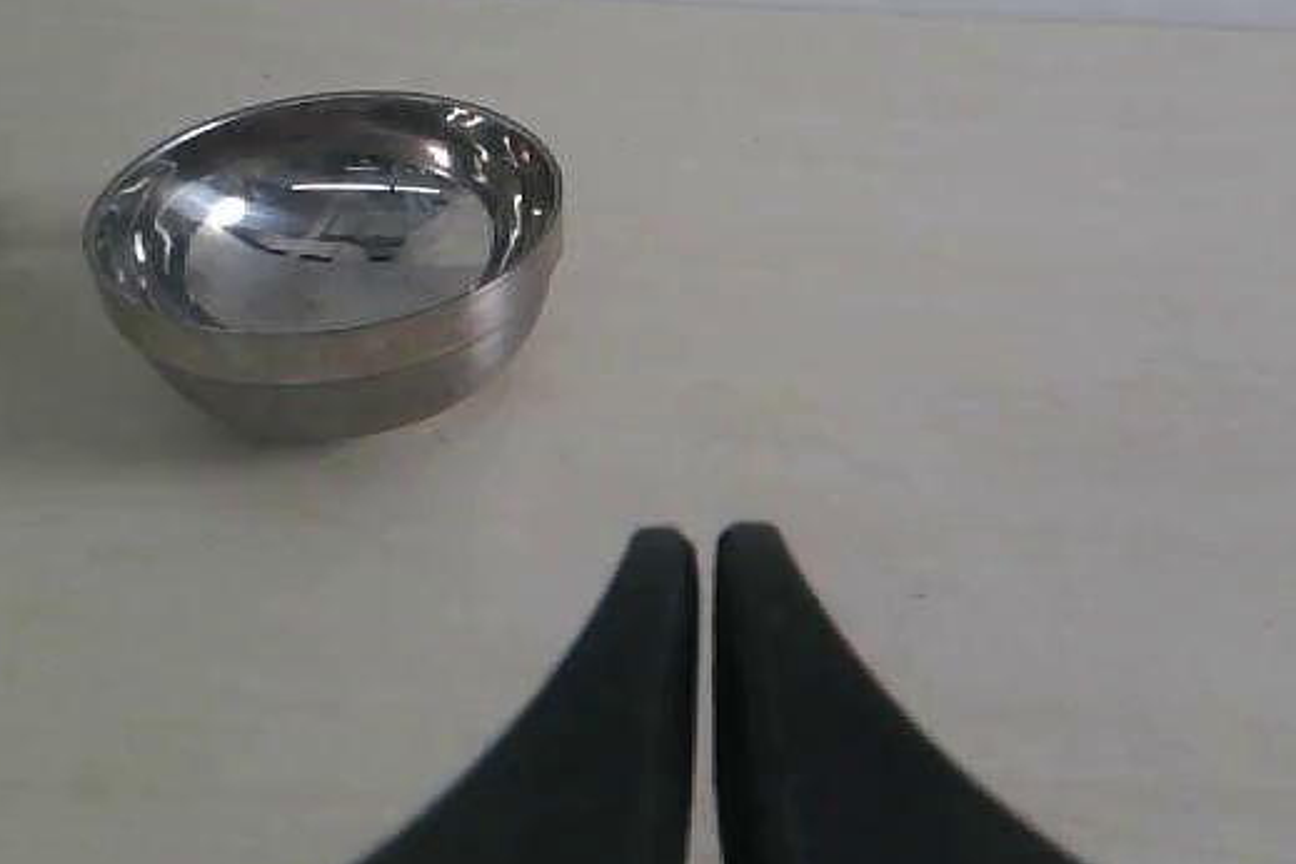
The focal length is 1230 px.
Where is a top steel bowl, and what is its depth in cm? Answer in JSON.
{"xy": [328, 260], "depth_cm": 43.3}
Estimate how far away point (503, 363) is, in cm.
37.1
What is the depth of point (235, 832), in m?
0.269
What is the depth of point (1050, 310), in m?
0.438
